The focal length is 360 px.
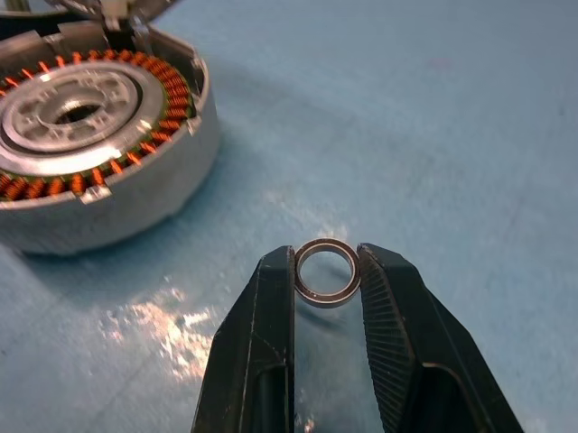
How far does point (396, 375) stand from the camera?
0.222 feet

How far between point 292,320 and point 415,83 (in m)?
0.16

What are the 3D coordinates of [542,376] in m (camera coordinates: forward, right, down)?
(0.108, 0.079, 0.049)

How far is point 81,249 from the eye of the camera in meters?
0.12

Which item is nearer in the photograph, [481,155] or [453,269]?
[453,269]

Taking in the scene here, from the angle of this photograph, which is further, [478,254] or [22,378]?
[478,254]

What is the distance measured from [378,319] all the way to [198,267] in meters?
0.07

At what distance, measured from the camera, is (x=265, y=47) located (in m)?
0.20

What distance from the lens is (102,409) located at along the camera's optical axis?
0.10 meters

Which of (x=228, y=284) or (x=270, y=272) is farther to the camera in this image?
(x=228, y=284)

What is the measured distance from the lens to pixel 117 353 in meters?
0.11

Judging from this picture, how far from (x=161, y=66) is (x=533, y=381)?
0.558ft

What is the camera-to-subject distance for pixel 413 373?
61 mm

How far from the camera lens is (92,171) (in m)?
0.11

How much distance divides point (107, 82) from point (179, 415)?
0.389 ft

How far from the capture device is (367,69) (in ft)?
0.62

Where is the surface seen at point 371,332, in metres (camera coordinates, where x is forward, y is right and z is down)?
(0.085, 0.021, 0.028)
